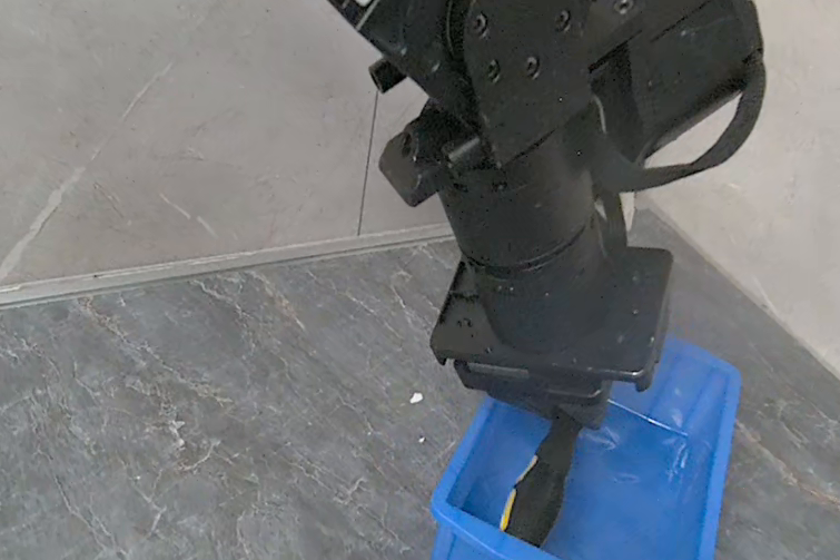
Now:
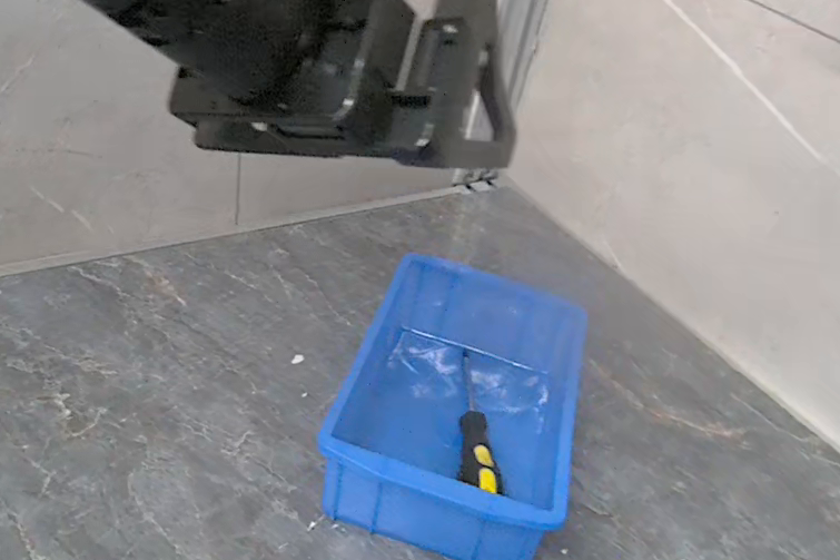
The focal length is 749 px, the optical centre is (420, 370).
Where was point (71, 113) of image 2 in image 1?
[204, 120]
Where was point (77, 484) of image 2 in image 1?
[187, 524]
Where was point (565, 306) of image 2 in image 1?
[717, 367]
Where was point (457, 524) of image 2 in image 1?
out of view
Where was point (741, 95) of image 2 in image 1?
out of view
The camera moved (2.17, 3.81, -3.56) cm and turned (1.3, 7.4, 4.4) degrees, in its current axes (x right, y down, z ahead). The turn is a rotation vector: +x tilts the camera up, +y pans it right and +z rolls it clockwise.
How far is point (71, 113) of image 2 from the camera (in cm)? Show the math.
Same point in image 1: (204, 120)
Lens distortion: small, but non-square pixels can throw off triangulation
Depth ≈ 58.1 cm
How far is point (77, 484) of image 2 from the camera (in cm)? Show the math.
Same point in image 1: (187, 524)
Lens distortion: small, but non-square pixels can throw off triangulation
Depth ≈ 41.5 cm
